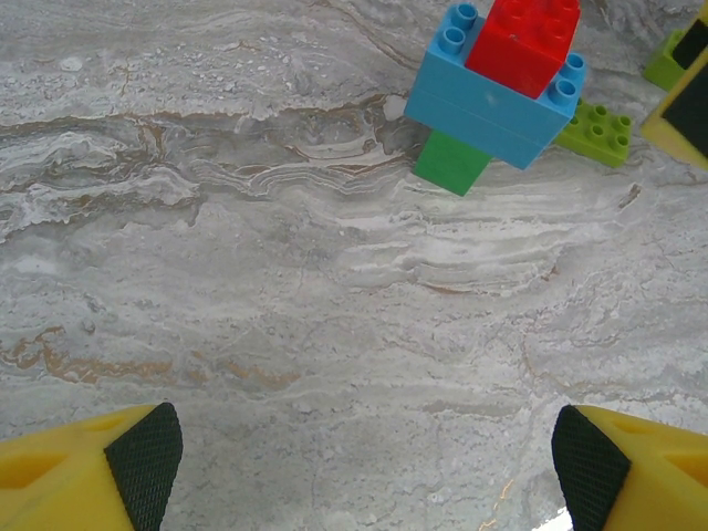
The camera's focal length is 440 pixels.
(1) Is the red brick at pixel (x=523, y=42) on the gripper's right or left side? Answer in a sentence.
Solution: Aligning the TCP with the red brick at pixel (x=523, y=42) requires a shift to the right.
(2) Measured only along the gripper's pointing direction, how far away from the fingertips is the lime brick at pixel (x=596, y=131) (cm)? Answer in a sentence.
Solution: Moving straight along its axis, the tool tip reaches the level of the lime brick at pixel (x=596, y=131) after 20.2 cm.
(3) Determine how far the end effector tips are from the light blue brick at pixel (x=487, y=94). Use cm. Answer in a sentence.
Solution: Right now, the light blue brick at pixel (x=487, y=94) is 14.1 cm from the gripper tips.
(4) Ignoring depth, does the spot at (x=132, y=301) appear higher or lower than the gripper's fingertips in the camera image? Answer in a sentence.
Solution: The spot at (x=132, y=301) is higher in the camera image.
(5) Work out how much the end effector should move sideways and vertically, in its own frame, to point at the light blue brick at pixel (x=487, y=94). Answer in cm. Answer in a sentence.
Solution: The sideways and vertical offset from the gripper's axis to the light blue brick at pixel (x=487, y=94) is 4.9 cm right and 5.9 cm up.
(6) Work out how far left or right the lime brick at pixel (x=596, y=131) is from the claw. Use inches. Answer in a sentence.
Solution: The horizontal offset in the image from the tool tip to the lime brick at pixel (x=596, y=131) is 5.5 in right.
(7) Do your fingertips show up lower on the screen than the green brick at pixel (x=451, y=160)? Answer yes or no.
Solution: Yes.
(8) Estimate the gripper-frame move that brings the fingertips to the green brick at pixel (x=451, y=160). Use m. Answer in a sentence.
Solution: Measured from the fingertips in the gripper's frame, the green brick at pixel (x=451, y=160) lies 0.044 m right, 0.025 m up and 0.152 m forward.
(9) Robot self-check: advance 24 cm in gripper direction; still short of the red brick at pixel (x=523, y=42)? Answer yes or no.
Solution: No.
